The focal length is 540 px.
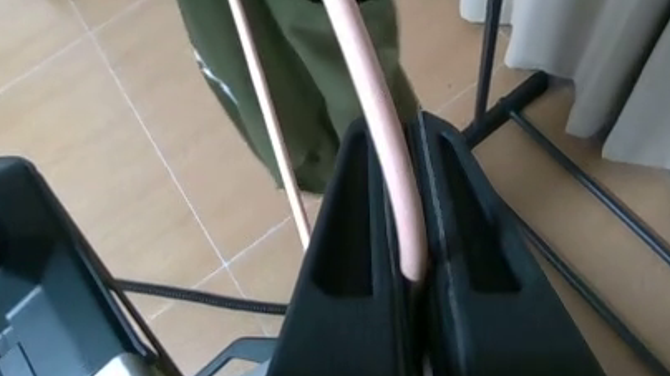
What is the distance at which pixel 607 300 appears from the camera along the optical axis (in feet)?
3.191

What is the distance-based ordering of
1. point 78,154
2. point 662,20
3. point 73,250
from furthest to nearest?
point 78,154 > point 662,20 > point 73,250

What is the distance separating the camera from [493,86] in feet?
3.771

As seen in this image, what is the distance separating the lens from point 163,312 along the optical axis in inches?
46.57

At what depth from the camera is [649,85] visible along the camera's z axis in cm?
83.3

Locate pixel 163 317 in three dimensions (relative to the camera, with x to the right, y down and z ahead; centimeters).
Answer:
(-35.8, 27.0, 117.8)

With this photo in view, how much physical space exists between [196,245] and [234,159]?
20.9 cm

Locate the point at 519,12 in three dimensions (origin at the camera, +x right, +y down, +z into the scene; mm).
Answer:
(348, -330, 985)

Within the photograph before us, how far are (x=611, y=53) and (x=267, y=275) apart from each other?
77.5 cm

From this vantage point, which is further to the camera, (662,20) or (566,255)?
(566,255)

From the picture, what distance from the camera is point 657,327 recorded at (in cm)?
94.1

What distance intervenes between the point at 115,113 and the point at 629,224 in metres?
1.196

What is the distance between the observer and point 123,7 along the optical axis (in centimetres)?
147.8

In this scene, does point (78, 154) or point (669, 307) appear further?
point (78, 154)

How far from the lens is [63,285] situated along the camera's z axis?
40.6 cm

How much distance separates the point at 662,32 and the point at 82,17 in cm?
142.1

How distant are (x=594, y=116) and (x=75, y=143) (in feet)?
3.964

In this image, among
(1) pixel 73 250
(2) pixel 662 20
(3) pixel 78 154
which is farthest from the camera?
(3) pixel 78 154

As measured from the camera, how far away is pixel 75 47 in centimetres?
148.2

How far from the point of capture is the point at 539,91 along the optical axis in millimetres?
1136

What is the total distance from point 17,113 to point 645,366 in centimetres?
155.7

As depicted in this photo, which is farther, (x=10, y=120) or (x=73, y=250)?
(x=10, y=120)

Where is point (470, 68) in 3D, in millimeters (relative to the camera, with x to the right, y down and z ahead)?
(300, -263, 1175)
